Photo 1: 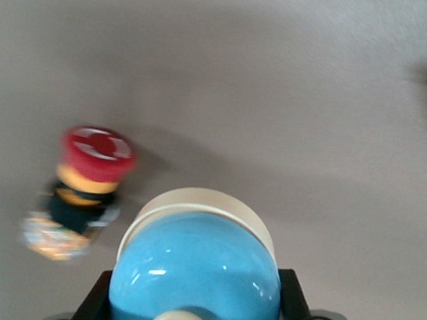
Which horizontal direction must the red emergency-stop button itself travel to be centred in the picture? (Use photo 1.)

Right.

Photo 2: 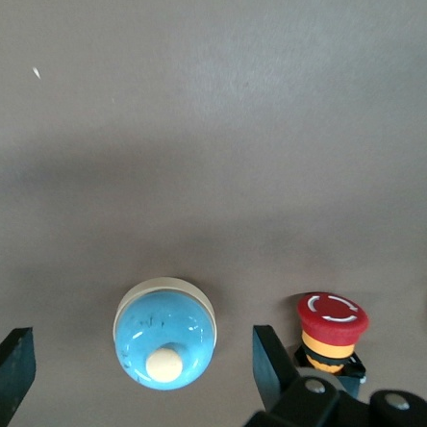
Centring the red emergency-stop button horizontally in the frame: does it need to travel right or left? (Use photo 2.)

Left.

